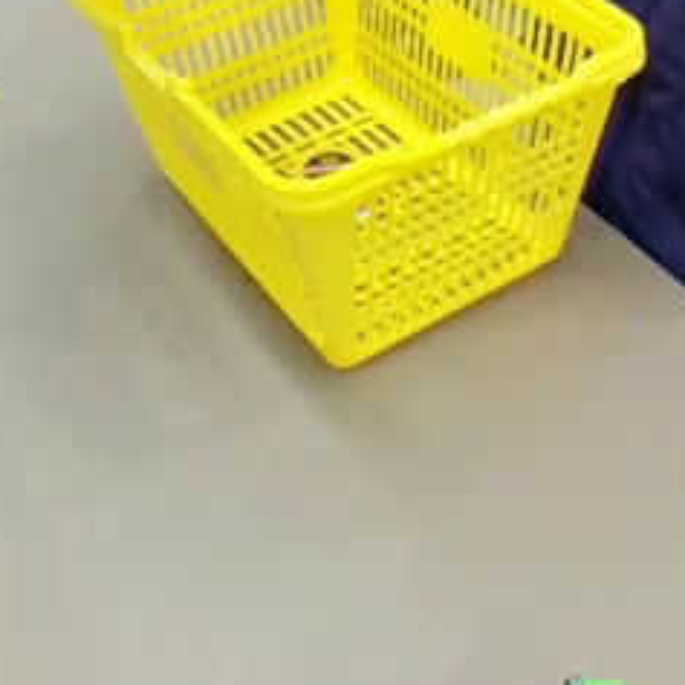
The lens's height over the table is 527 millimetres.
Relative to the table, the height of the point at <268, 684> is 0 millimetres.
